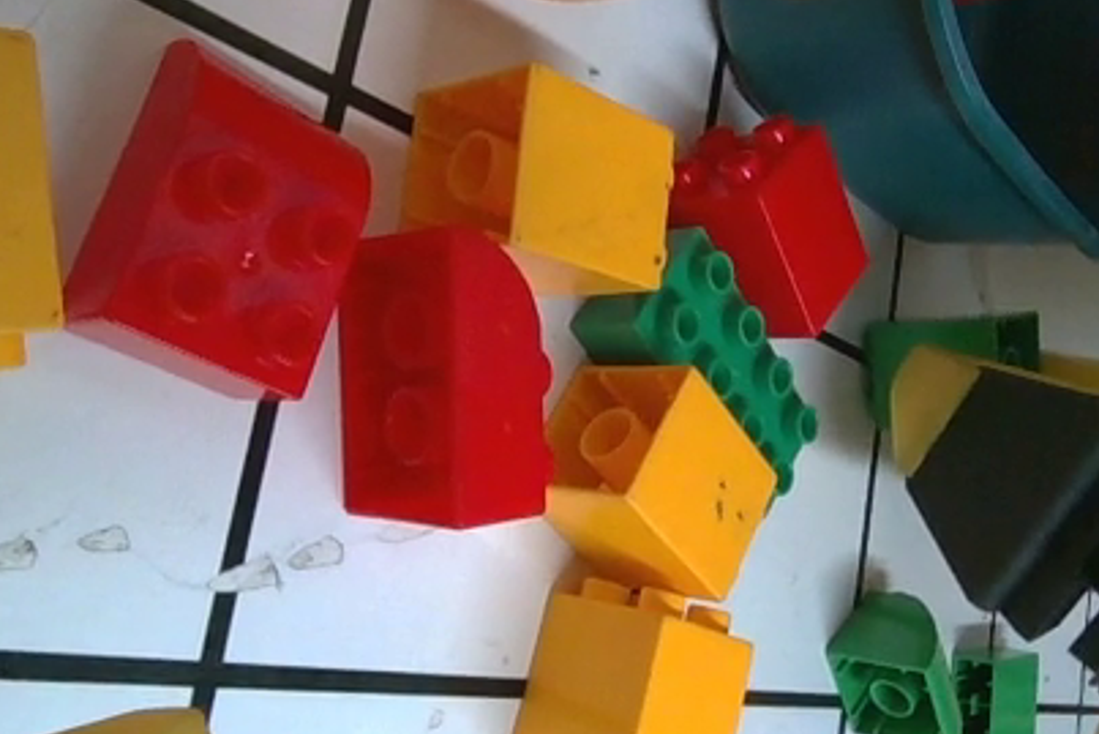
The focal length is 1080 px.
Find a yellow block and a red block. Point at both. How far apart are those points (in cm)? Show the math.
Yellow block: at (527, 159), depth ~ 17.9 cm
Red block: at (208, 271), depth ~ 15.0 cm
Offset in the image plane ~ 4.7 cm
Depth offset = 17.9 - 15.0 = 2.9 cm
Distance = sqrt(offset in the image plane**2 + depth offset**2) = sqrt(4.7**2 + 2.9**2) = 5.5 cm
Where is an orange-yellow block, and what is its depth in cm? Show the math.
Position in the image: (625, 732)
Edge pixels: (529, 681), (737, 727)
Size in pixels = sqrt((737 - 529)**2 + (727 - 681)**2) = 213 px
Physical size ~ 4.3 cm
Depth = focal length * physical size / size in pixels = 1080 * 4.3 / 213 = 21.8 cm
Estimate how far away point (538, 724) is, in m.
0.21
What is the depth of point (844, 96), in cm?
25.3
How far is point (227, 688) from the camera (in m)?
0.17
